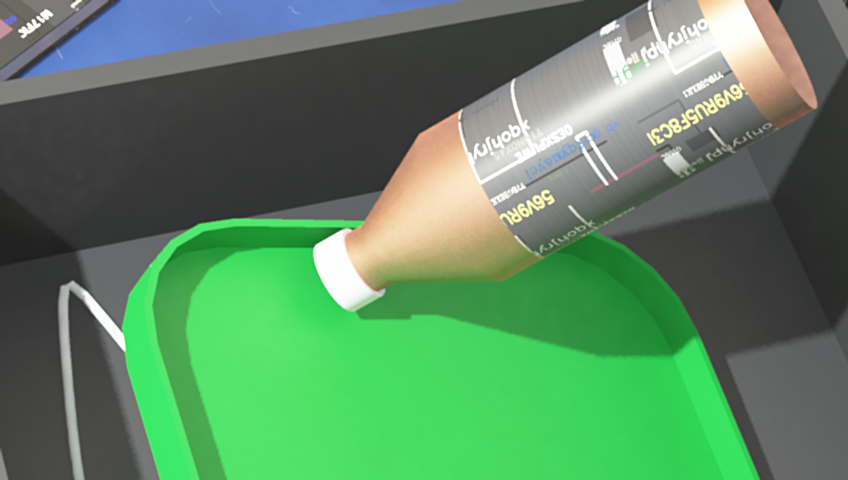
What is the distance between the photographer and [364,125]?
99.9cm

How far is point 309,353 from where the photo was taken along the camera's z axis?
89.3cm

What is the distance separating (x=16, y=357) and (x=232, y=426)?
0.162 m

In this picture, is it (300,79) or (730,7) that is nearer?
(730,7)

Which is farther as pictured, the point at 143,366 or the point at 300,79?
the point at 300,79

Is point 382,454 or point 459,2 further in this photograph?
point 459,2

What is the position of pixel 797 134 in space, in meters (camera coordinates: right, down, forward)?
(0.166, -0.047, 1.033)

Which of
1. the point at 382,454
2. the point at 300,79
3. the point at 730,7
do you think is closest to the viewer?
the point at 730,7

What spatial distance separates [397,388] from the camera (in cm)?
90.7

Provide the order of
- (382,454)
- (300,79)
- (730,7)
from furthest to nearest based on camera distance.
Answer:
(300,79)
(382,454)
(730,7)

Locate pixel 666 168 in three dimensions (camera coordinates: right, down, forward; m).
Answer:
(0.089, -0.026, 0.850)

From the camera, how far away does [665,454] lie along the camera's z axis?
0.968 metres

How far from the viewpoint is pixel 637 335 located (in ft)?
3.278

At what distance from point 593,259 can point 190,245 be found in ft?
0.670

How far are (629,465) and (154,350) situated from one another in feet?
0.735

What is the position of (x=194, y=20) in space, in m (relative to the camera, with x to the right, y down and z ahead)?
(-0.108, -0.103, 1.092)

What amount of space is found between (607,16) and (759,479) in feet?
0.674

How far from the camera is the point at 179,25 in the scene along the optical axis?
1.089 metres

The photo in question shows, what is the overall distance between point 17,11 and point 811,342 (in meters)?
0.390

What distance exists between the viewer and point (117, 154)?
3.146 ft

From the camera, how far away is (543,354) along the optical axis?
0.962 meters

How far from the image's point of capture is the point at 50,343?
98.4 centimetres

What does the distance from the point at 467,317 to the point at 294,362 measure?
94mm
